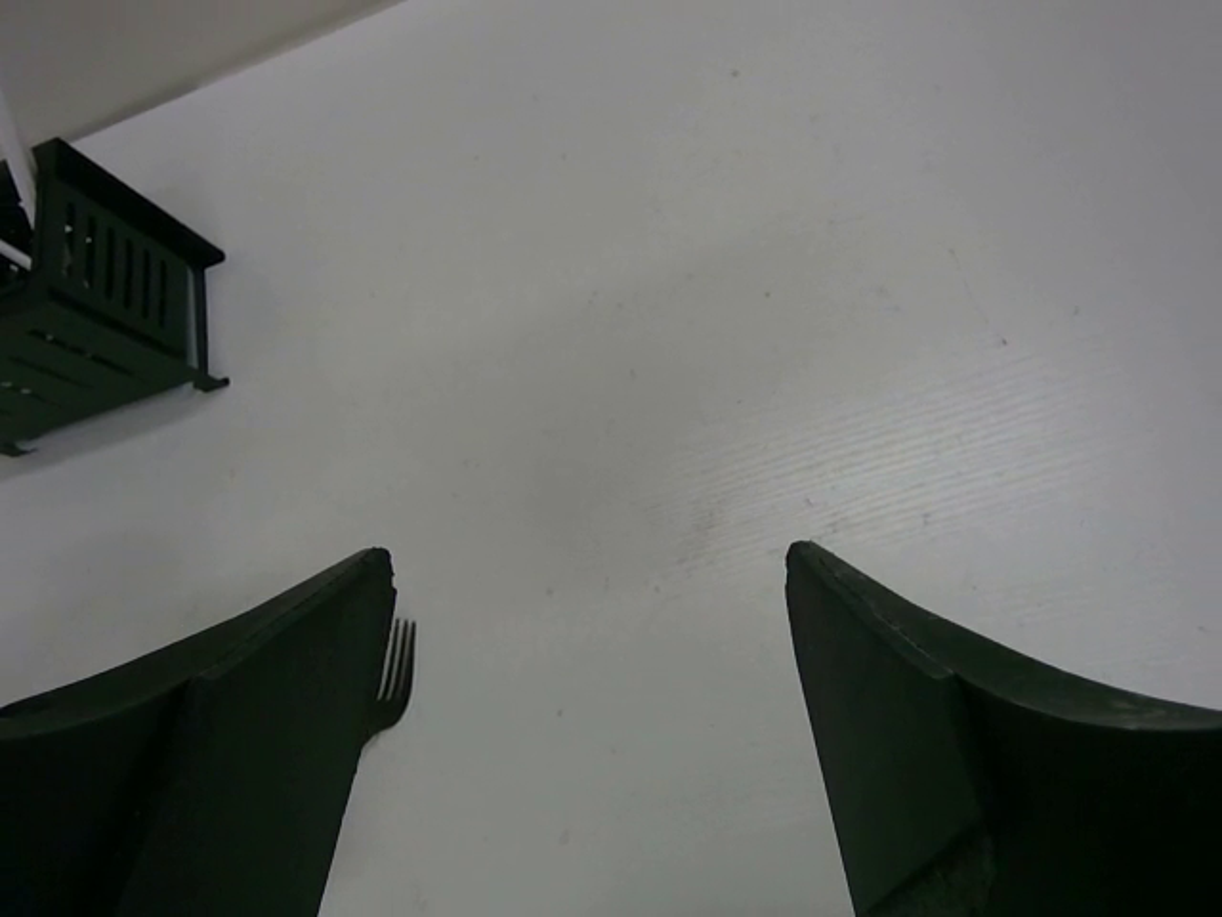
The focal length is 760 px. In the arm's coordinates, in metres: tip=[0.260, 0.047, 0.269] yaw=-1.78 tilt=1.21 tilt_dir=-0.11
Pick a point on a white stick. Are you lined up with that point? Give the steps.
White stick: pixel (20, 157)
Spot straight below the gripper: (743, 652)
Offset right in the image ≈ -0.347 m
Offset up in the image ≈ 0.257 m
Image right, in the arm's axes = (cos(yaw), sin(yaw)) = (cos(-1.78), sin(-1.78)) = (-0.208, -0.978)
Image up, in the arm's axes = (-sin(yaw), cos(yaw)) = (0.978, -0.208)
Move = offset right × image right + offset up × image up = -0.347 × (-0.208, -0.978) + 0.257 × (0.978, -0.208) = (0.324, 0.286) m
New position = tip + move = (0.260, 0.047) + (0.324, 0.286) = (0.584, 0.333) m
Distance to move = √(0.324² + 0.286²) = 0.432 m
Lined up (within 0.02 m)? 0.432 ≥ 0.02, so no
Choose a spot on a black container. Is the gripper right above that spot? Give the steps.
Black container: pixel (104, 323)
Spot straight below the gripper: (743, 652)
Offset right in the image ≈ -0.333 m
Offset up in the image ≈ 0.184 m
Image right, in the arm's axes = (cos(yaw), sin(yaw)) = (cos(-1.78), sin(-1.78)) = (-0.208, -0.978)
Image up, in the arm's axes = (-sin(yaw), cos(yaw)) = (0.978, -0.208)
Move = offset right × image right + offset up × image up = -0.333 × (-0.208, -0.978) + 0.184 × (0.978, -0.208) = (0.249, 0.287) m
New position = tip + move = (0.260, 0.047) + (0.249, 0.287) = (0.509, 0.334) m
Distance to move = √(0.249² + 0.287²) = 0.380 m
Lined up (within 0.02 m)? 0.380 ≥ 0.02, so no
